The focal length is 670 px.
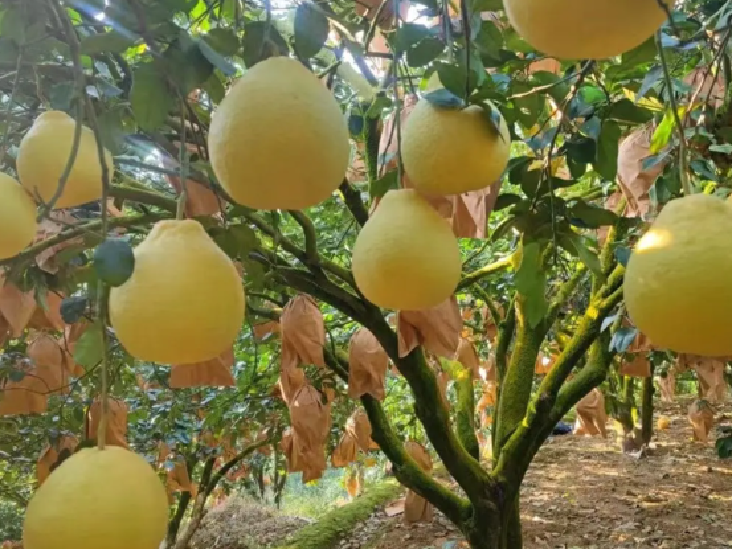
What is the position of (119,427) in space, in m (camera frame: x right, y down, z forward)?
(-0.53, 0.33, 1.49)

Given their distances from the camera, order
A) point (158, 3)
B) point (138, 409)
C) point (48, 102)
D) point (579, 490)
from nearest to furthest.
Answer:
1. point (158, 3)
2. point (48, 102)
3. point (138, 409)
4. point (579, 490)

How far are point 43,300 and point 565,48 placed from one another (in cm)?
102

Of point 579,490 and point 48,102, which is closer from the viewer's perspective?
point 48,102

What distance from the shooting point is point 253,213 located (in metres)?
1.32

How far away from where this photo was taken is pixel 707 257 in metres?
0.41

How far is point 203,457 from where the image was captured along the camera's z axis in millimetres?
5510

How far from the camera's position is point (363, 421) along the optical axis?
317cm

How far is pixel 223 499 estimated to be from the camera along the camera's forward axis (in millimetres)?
7878

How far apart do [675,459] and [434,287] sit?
580cm

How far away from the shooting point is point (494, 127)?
2.04 feet

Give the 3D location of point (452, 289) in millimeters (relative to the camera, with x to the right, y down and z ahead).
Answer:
(87, 14, 666)

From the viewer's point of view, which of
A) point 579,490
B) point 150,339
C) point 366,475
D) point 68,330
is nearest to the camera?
point 150,339

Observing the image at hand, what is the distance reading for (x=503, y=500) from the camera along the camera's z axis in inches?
91.9

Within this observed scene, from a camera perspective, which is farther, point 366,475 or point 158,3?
point 366,475

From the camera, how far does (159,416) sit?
3.84m

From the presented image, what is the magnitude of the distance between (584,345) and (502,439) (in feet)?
1.99

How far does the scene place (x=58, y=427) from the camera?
2860 mm

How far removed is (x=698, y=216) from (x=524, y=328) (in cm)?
235

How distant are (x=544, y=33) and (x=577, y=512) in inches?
179

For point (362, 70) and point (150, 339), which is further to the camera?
point (362, 70)

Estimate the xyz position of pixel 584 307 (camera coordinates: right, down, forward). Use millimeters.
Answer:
(1083, 163, 3242)

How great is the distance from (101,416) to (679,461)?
19.6 feet
